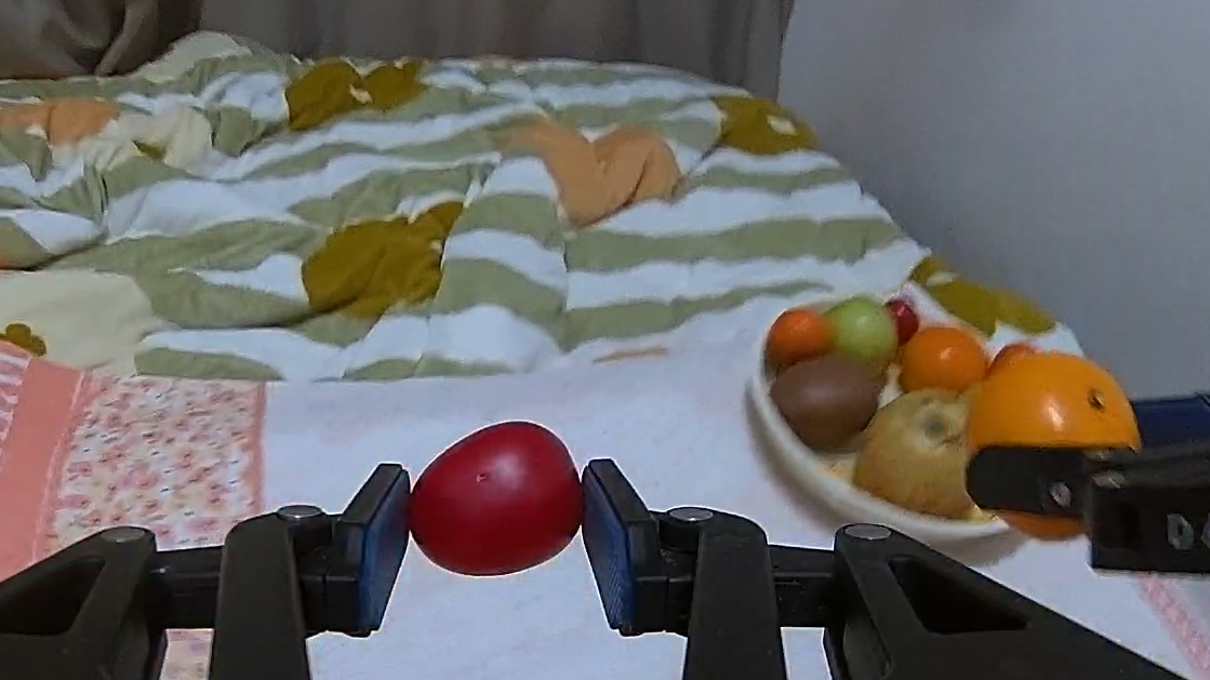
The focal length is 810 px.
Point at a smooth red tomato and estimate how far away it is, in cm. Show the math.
Pixel: (494, 504)
Opposite edges: (472, 435), (517, 570)
Apparent size = sqrt((517 - 472)^2 + (570 - 435)^2) = 142 px
Actual size ≈ 2.7 cm
Depth = focal length * actual size / apparent size = 810 * 2.7 / 142 = 15.4 cm
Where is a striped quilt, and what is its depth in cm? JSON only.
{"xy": [217, 212], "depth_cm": 87.8}
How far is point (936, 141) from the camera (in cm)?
109.6
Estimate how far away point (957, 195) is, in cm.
106.9
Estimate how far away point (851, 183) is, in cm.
105.5
